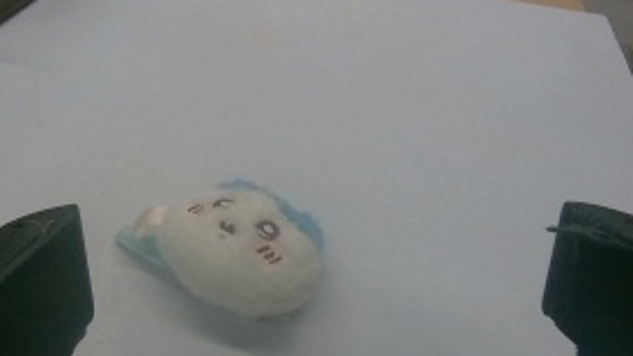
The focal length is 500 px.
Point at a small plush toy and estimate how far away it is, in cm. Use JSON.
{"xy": [237, 244], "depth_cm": 17.5}
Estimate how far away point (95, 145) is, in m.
0.255
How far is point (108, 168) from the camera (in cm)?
24.4
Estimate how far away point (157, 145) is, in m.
0.258
